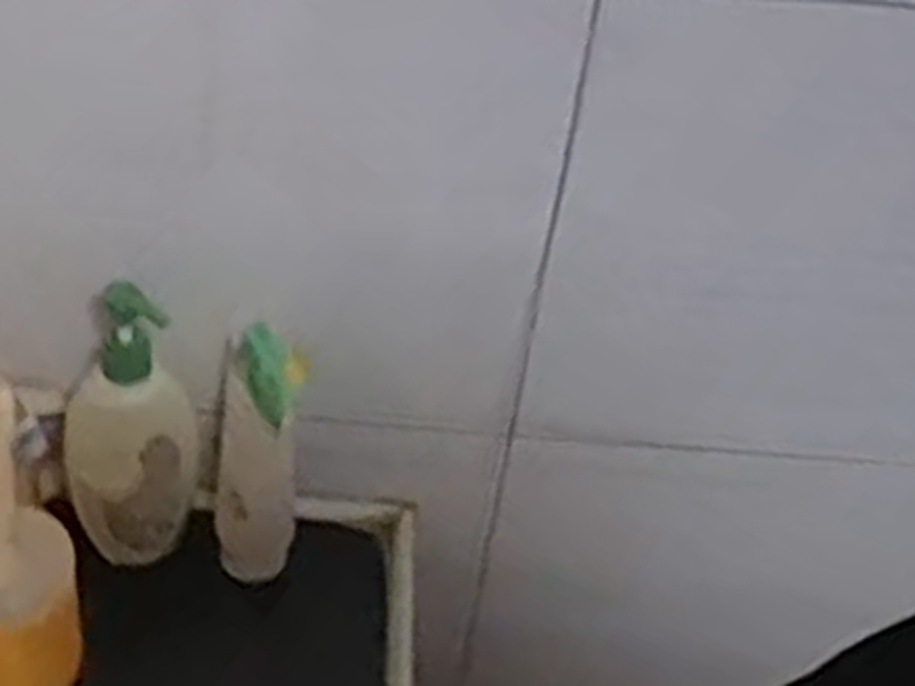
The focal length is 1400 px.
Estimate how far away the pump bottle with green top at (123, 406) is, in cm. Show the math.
Opposite edges: (137, 285), (114, 565)
Real size ≈ 15.7 cm
Apparent size = √((137 - 114)² + (565 - 285)²) = 281 px
Distance = focal length × real size / apparent size = 1400 × 15.7 / 281 = 78.2 cm
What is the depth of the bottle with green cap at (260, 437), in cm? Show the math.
Opposite edges: (267, 323), (247, 584)
Real size ≈ 15.1 cm
Apparent size = √((267 - 247)² + (584 - 323)²) = 262 px
Distance = focal length × real size / apparent size = 1400 × 15.1 / 262 = 80.7 cm
